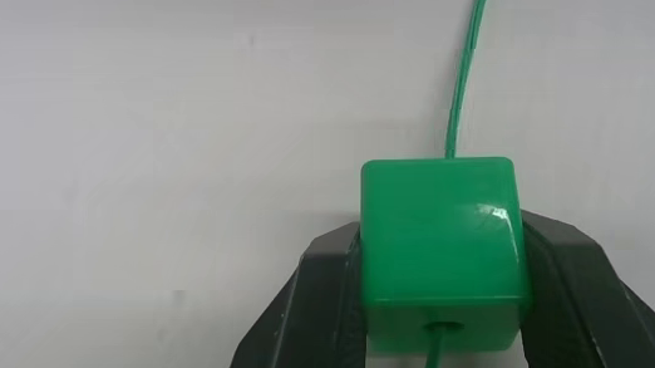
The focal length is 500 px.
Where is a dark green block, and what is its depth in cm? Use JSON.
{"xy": [438, 256], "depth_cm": 8.0}
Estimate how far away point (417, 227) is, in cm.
8.2
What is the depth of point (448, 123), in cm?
12.1
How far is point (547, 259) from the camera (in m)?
0.074
